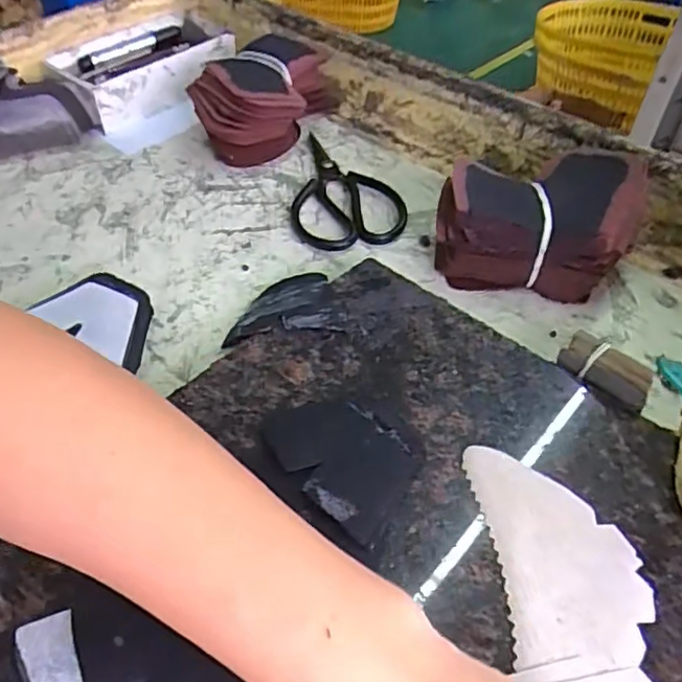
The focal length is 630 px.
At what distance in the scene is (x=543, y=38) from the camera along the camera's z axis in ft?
6.255

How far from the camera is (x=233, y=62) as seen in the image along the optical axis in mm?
590

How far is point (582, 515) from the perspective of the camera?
338mm

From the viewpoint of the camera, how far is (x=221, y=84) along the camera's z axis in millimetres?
552

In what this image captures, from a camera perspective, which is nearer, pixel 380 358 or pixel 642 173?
pixel 380 358

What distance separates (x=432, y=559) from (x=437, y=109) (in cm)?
42.9

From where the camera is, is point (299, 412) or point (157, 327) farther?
point (157, 327)

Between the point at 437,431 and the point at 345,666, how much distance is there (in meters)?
0.205

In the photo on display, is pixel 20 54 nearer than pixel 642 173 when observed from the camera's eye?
No

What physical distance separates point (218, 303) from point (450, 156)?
283 mm

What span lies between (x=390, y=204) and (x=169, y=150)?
0.229m

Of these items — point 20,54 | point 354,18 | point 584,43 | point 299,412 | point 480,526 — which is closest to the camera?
point 480,526

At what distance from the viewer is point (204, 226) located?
0.548 meters

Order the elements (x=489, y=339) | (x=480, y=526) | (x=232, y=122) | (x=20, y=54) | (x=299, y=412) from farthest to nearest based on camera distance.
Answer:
(x=20, y=54) > (x=232, y=122) > (x=489, y=339) > (x=299, y=412) > (x=480, y=526)

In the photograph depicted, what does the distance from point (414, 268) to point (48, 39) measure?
450 mm

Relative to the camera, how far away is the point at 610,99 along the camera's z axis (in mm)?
1783

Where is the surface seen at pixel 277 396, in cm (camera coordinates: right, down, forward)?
(-4.0, 3.6, 39.8)

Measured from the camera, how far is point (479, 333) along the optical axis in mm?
433

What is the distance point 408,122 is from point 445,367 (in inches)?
12.50

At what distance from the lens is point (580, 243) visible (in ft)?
1.432

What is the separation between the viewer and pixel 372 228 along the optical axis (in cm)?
53.4

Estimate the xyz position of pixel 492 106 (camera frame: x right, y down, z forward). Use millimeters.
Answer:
(133, -207, 551)

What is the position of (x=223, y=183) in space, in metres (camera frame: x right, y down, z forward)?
(-0.110, -0.147, 0.584)
